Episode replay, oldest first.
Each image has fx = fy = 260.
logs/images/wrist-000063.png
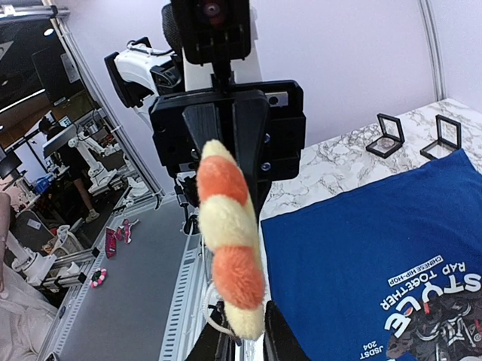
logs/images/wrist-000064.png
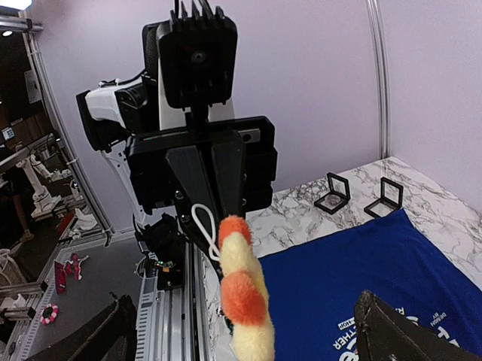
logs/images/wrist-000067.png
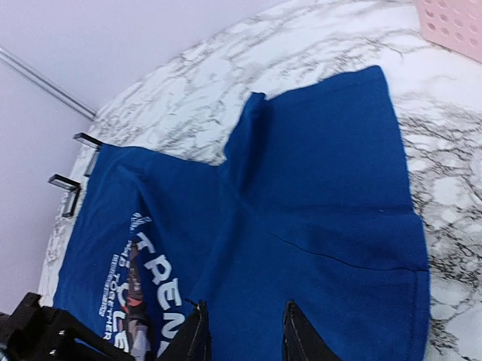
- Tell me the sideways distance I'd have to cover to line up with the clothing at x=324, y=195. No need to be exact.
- From here, 6 centimeters to the right.
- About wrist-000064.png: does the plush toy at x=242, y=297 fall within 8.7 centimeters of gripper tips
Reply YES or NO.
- YES
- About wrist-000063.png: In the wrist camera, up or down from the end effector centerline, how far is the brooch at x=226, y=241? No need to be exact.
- That's 5 centimeters up, gripper frame.
